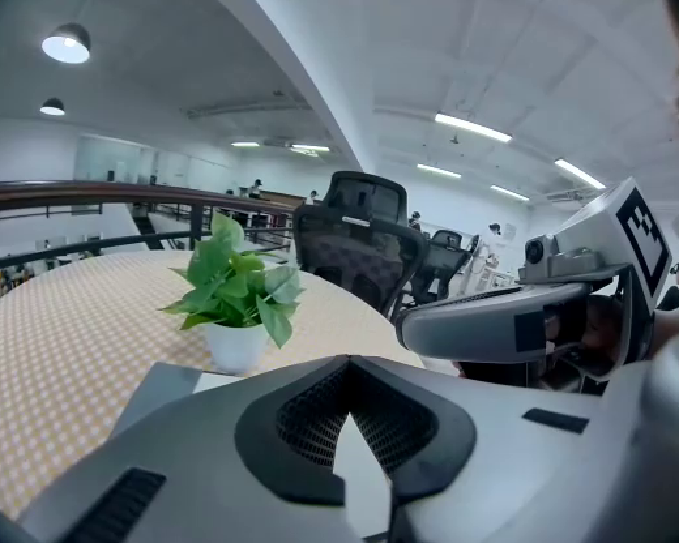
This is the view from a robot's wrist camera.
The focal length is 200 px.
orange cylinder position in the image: No orange cylinder in view
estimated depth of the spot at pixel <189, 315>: 0.20 m
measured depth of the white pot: 0.25 m
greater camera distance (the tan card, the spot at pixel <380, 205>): Can't see any tan card
